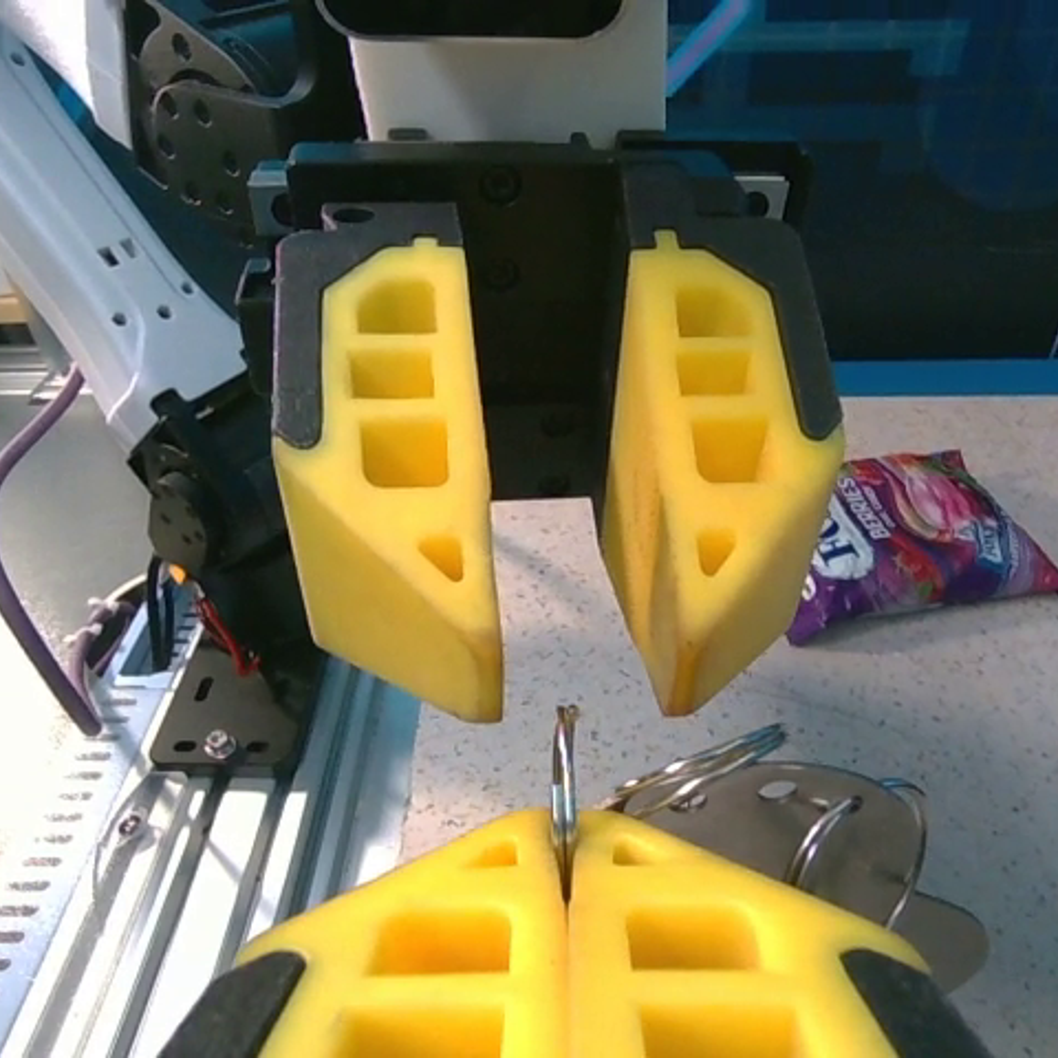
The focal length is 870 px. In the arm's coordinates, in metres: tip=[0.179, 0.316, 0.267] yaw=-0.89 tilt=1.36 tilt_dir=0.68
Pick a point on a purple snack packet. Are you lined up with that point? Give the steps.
Purple snack packet: pixel (918, 538)
Where the gripper would land if it went straight down: below the image
Error right in the image ≈ 0.200 m
Error up in the image ≈ 0.328 m
Image right, in the arm's axes = (cos(yaw), sin(yaw)) = (cos(-0.89), sin(-0.89)) = (0.629, -0.777)
Image up, in the arm's axes = (-sin(yaw), cos(yaw)) = (0.777, 0.629)
Move = error right × image right + error up × image up = 0.200 × (0.629, -0.777) + 0.328 × (0.777, 0.629) = (0.381, 0.051) m
Target = tip + move = (0.179, 0.316) + (0.381, 0.051) = (0.560, 0.367) m
Distance to move = √(0.381² + 0.051²) = 0.384 m
Lined up (within 0.02 m)? 0.384 ≥ 0.02, so no
